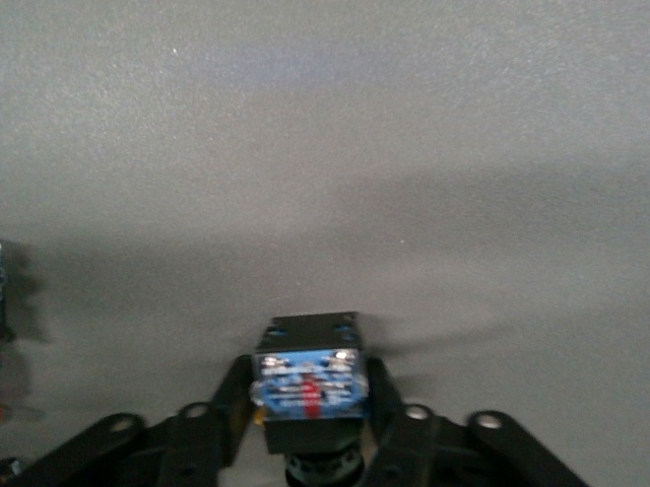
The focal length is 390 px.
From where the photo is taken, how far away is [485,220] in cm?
13.9

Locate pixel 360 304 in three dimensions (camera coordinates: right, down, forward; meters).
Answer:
(0.012, 0.023, 0.149)

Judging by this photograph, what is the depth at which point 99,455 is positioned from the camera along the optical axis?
95 mm

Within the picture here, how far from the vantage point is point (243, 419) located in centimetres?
14.4

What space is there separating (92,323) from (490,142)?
16.4cm

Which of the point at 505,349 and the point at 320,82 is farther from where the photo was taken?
the point at 505,349

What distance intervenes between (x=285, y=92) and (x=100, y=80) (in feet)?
0.209

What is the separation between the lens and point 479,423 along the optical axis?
10.5 centimetres

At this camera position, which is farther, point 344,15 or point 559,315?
point 559,315

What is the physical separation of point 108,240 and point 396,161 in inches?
4.33

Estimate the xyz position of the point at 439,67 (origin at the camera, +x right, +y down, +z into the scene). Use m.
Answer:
(0.036, -0.058, 0.128)

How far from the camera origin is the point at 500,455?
93mm

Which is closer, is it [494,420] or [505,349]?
[494,420]

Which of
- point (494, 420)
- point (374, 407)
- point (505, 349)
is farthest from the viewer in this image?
point (505, 349)

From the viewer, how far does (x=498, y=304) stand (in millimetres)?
146

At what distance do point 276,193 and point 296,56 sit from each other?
4.6 centimetres

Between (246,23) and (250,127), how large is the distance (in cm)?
3.2

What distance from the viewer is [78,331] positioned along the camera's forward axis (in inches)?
6.13

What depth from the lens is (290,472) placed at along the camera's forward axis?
0.146 metres

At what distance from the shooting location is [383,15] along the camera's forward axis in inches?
4.90

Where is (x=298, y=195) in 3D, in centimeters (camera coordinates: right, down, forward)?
(-1.1, -1.8, 14.0)

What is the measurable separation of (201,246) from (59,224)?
5.4cm

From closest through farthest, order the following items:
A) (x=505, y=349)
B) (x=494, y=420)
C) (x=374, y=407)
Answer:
1. (x=494, y=420)
2. (x=374, y=407)
3. (x=505, y=349)
